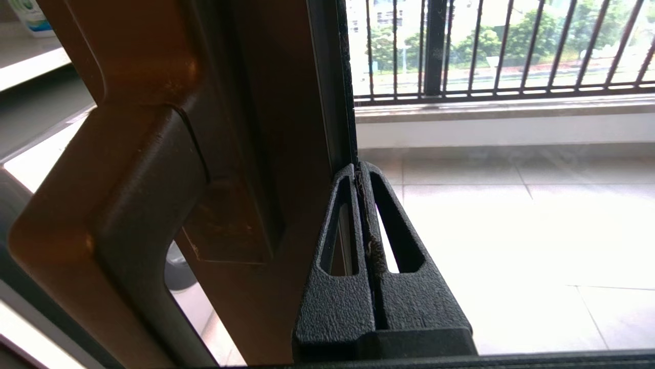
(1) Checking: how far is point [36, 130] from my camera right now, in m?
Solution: 0.605 metres.
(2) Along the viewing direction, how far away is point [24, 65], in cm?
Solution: 73.6 centimetres.
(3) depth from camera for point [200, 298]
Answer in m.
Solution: 1.086 metres.
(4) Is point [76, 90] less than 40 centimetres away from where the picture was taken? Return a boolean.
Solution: False
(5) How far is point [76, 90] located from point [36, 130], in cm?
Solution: 16.1 centimetres.
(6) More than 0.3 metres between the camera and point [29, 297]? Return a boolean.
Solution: True
